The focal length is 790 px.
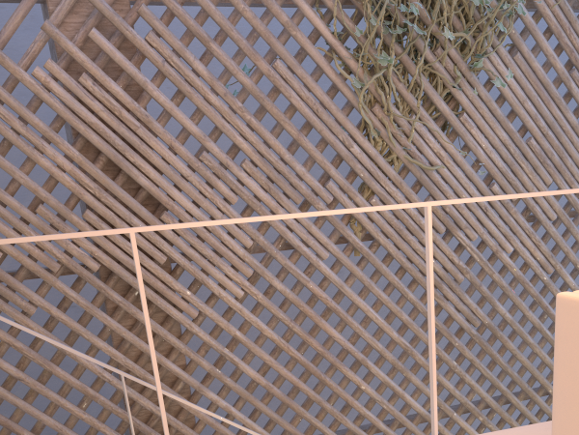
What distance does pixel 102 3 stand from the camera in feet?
9.23

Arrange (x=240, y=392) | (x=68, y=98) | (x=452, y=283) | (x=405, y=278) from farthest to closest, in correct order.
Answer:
(x=405, y=278)
(x=452, y=283)
(x=240, y=392)
(x=68, y=98)

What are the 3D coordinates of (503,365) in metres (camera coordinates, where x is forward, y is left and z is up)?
(3.43, -0.93, -0.60)

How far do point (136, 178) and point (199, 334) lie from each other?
21.2 inches

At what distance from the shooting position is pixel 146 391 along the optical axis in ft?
9.54

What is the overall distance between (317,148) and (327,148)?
4.85 ft

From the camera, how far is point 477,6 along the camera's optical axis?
11.1 feet

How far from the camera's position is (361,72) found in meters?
3.14

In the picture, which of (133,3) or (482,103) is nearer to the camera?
(133,3)

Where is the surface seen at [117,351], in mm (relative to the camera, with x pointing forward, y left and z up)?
(2817, 595, -447)

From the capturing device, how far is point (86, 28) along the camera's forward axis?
2.85 m

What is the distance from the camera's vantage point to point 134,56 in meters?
2.91

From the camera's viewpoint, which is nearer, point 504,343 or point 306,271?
point 306,271

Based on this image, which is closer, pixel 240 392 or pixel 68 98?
pixel 68 98

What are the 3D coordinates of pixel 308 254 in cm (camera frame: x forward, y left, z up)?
(307, -7, -14)

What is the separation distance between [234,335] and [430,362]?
4.63ft

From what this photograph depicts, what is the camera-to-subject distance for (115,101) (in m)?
2.83

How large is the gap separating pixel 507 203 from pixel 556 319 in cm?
214

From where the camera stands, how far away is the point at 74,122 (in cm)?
278

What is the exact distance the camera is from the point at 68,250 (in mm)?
2764

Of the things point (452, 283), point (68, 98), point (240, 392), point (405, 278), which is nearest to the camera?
point (68, 98)

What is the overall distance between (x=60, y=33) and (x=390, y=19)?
1155 mm

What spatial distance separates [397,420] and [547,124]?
4.37 ft
